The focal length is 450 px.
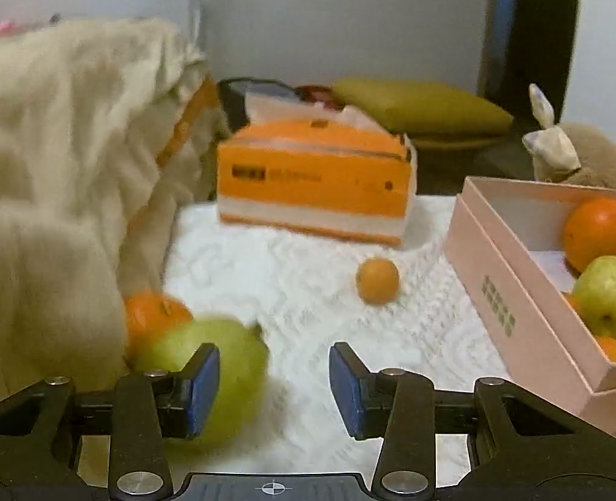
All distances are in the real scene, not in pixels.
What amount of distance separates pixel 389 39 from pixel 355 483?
1.910 meters

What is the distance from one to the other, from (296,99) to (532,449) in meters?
1.553

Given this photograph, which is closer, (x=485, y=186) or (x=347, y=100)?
(x=485, y=186)

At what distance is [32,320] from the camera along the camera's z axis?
0.115 metres

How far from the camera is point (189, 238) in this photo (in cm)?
35.7

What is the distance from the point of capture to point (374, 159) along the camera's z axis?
1.079 ft

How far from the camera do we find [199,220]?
38.2 centimetres

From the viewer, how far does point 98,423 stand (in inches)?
3.39

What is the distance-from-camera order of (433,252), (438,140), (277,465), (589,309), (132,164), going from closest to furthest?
(277,465) → (589,309) → (132,164) → (433,252) → (438,140)

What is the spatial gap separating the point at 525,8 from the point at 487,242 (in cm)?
298.6

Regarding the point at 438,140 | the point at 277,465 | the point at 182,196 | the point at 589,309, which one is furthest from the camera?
the point at 438,140

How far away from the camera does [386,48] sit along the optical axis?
172.9 cm

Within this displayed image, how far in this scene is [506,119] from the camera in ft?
4.937

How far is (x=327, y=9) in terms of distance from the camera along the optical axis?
160.1 centimetres

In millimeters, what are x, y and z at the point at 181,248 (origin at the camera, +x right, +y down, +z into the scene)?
(-99, -2, 345)

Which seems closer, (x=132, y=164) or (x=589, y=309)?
(x=589, y=309)

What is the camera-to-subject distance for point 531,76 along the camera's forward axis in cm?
244.0

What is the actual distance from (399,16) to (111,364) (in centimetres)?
187.6

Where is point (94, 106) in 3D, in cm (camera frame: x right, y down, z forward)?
(-15.6, -10.6, 29.2)

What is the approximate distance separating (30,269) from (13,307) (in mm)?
13

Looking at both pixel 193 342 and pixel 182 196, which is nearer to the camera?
pixel 193 342

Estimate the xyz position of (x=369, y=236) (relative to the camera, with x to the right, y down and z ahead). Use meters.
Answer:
(0.049, -0.011, 0.355)

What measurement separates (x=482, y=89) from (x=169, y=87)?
70.93 inches
